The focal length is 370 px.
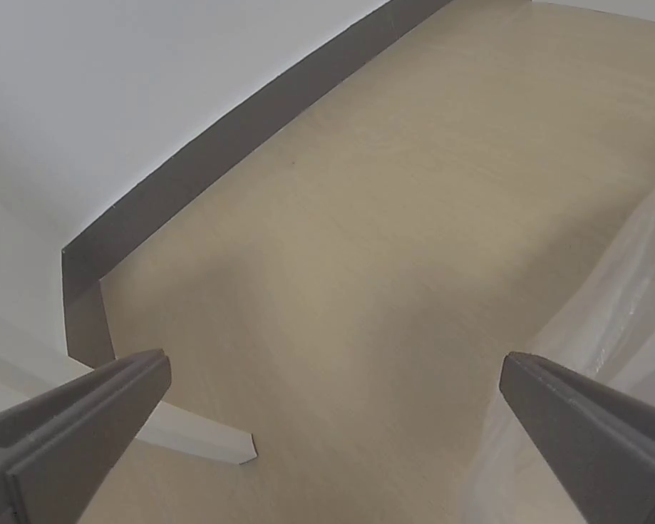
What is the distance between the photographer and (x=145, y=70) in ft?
1.573

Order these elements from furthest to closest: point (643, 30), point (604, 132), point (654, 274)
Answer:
point (643, 30) → point (604, 132) → point (654, 274)

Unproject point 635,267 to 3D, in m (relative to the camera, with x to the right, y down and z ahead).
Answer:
(0.311, 0.021, 0.312)

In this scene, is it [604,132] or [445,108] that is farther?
[445,108]

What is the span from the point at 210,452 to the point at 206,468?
8.0 centimetres

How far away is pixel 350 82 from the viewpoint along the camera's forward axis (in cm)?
68.8

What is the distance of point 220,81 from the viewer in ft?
1.840

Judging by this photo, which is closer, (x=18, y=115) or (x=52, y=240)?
(x=18, y=115)

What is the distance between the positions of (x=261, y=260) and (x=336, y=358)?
0.605 feet

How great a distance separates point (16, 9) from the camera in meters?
0.322

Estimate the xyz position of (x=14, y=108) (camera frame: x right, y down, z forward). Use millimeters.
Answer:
(-451, -194, 395)

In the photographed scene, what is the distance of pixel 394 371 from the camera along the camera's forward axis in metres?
0.365

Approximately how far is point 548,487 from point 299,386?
251mm

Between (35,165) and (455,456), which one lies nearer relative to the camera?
(455,456)

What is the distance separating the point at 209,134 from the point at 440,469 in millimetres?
584

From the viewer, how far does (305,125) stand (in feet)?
2.146

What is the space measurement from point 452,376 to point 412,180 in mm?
264

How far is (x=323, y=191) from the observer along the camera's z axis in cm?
53.9

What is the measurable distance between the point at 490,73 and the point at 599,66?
188 millimetres

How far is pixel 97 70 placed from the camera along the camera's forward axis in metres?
0.437

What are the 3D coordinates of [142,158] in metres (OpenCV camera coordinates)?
(-0.310, -0.162, 0.558)

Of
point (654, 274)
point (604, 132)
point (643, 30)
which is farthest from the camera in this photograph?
point (643, 30)

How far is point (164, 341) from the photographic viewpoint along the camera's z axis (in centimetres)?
49.2
